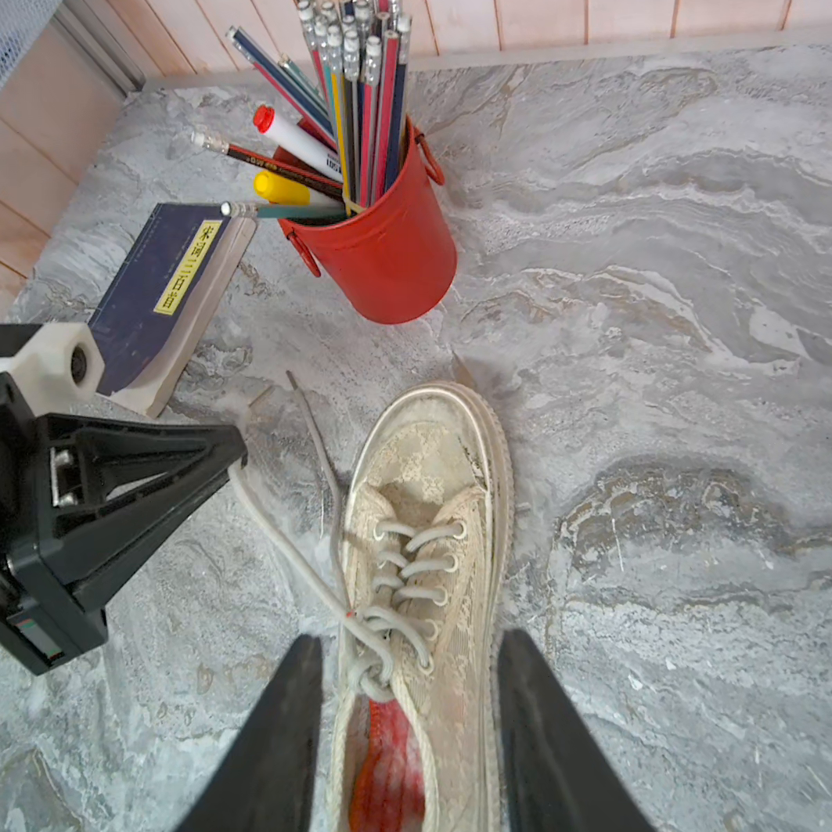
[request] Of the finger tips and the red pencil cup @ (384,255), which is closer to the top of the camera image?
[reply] the red pencil cup @ (384,255)
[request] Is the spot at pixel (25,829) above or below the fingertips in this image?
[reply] below
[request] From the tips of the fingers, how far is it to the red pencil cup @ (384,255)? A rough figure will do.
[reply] 26 cm
